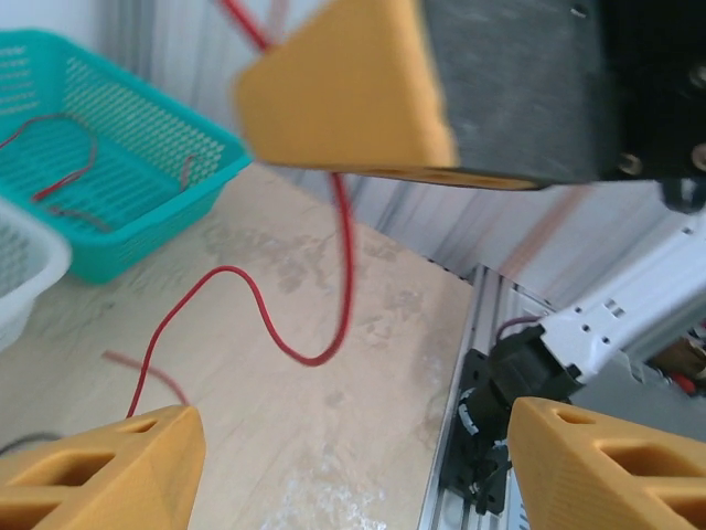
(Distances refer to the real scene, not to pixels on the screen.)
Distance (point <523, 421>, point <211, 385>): 0.386 m
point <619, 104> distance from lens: 0.089 m
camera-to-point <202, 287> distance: 0.501 m
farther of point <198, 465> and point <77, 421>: point <77, 421>
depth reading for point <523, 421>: 0.087 m
